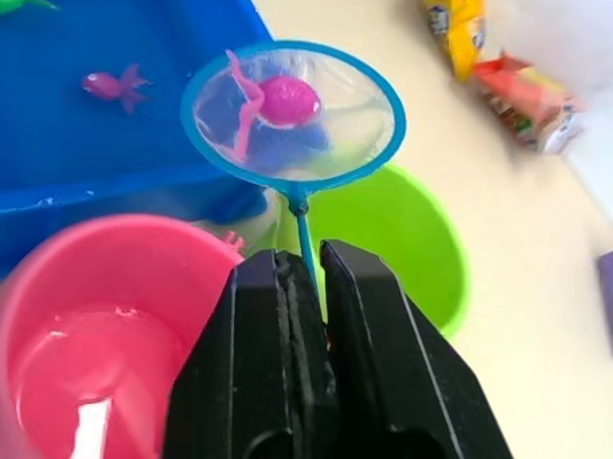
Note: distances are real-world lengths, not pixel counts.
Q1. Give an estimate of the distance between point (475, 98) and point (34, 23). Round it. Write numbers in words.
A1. Forty-seven centimetres

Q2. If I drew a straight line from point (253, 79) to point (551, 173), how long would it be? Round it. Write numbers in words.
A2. Fifty-four centimetres

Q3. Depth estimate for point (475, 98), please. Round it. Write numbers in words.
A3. Sixty-one centimetres

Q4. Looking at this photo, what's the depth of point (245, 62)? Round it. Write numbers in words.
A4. Nineteen centimetres

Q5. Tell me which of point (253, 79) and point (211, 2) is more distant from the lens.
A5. Point (211, 2)

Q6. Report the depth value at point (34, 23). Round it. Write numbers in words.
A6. Thirty-one centimetres

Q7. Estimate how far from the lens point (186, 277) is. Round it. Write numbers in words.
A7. Twenty-three centimetres

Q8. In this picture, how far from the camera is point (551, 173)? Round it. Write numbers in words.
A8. Sixty-three centimetres

